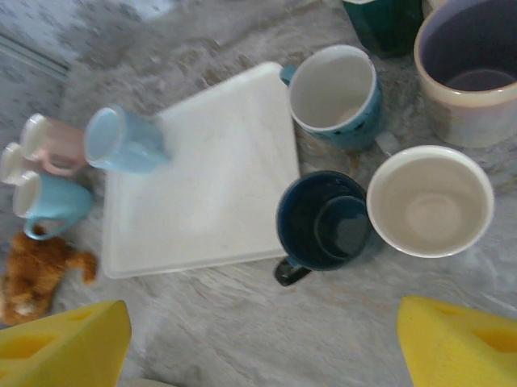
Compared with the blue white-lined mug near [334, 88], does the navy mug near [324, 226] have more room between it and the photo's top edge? Yes.
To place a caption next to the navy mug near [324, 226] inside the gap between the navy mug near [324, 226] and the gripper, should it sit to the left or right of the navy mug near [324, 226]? Left.
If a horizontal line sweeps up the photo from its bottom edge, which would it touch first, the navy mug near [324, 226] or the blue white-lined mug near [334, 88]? The navy mug.
